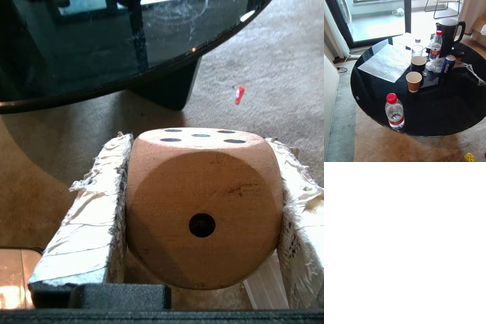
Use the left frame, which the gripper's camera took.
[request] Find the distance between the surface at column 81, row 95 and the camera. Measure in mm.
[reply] About 361 mm.
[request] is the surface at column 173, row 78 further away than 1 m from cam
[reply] No.
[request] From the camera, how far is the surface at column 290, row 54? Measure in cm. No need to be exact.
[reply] Somewhere near 97 cm.
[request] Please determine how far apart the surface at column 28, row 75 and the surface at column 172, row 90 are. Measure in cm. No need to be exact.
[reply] Estimated: 48 cm.
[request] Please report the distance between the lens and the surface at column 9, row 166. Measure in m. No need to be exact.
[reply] Roughly 0.83 m.
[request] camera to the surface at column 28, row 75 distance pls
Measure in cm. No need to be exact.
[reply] Estimated at 37 cm.
